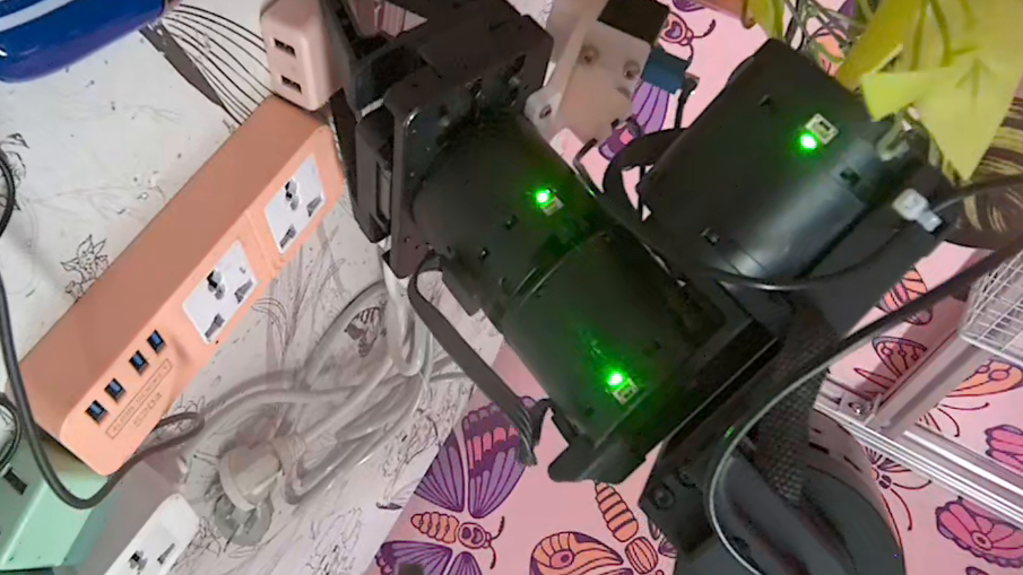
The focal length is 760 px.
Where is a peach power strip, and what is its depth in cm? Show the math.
Location: (111, 366)
Edges: (52, 433), (328, 130)
Span in the image = sqrt((328 - 52)**2 + (433 - 130)**2) = 410 px
Actual span ~ 15.3 cm
Depth = focal length * actual span / span in the image = 760 * 15.3 / 410 = 28.4 cm
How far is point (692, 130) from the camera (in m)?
0.229
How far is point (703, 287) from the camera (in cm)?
22.2
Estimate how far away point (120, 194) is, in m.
0.284
